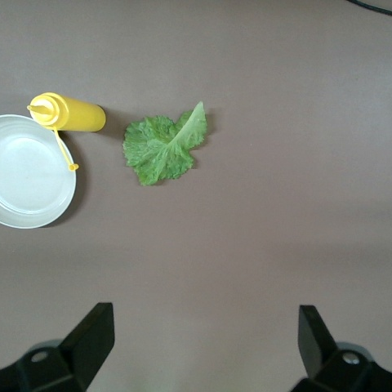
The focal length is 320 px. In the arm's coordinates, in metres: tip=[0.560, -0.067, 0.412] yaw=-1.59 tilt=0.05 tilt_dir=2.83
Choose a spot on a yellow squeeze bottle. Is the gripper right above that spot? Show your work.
Yellow squeeze bottle: pixel (69, 113)
Going straight down, the gripper lands at: (224, 194)
Offset right in the picture ≈ -0.204 m
Offset up in the picture ≈ 0.131 m
Picture right, in the arm's axes = (cos(yaw), sin(yaw)) = (cos(-1.59), sin(-1.59)) = (-0.019, -1.000)
Picture up, in the arm's axes = (-sin(yaw), cos(yaw)) = (1.000, -0.019)
Move = offset right * picture right + offset up * picture up = -0.204 * (-0.019, -1.000) + 0.131 * (1.000, -0.019) = (0.135, 0.202) m
New position = tip + move = (0.560, -0.067) + (0.135, 0.202) = (0.695, 0.135) m
Length of the move = sqrt(0.135^2 + 0.202^2) = 0.243 m
Lined up (within 0.02 m)? 0.243 >= 0.02, so no
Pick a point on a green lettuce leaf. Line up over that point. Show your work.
Green lettuce leaf: pixel (165, 146)
Going straight down, the gripper lands at: (224, 194)
Offset right in the picture ≈ -0.100 m
Offset up in the picture ≈ 0.086 m
Picture right, in the arm's axes = (cos(yaw), sin(yaw)) = (cos(-1.59), sin(-1.59)) = (-0.019, -1.000)
Picture up, in the arm's axes = (-sin(yaw), cos(yaw)) = (1.000, -0.019)
Move = offset right * picture right + offset up * picture up = -0.100 * (-0.019, -1.000) + 0.086 * (1.000, -0.019) = (0.088, 0.098) m
New position = tip + move = (0.560, -0.067) + (0.088, 0.098) = (0.648, 0.031) m
Length of the move = sqrt(0.088^2 + 0.098^2) = 0.132 m
Lined up to begin with (within 0.02 m)? 0.132 >= 0.02, so no
